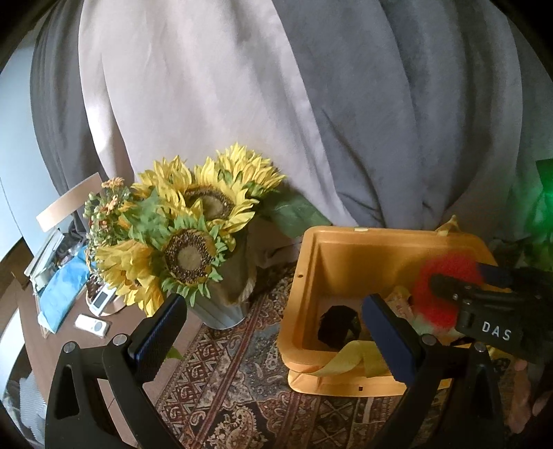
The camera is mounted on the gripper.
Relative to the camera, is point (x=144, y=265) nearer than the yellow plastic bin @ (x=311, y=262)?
Yes.
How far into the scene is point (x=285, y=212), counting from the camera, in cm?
28.6
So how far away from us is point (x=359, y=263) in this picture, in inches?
11.6
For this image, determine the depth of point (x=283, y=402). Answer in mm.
221
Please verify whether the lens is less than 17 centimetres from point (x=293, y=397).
No.
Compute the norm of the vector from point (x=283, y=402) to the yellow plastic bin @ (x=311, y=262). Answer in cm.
19.9
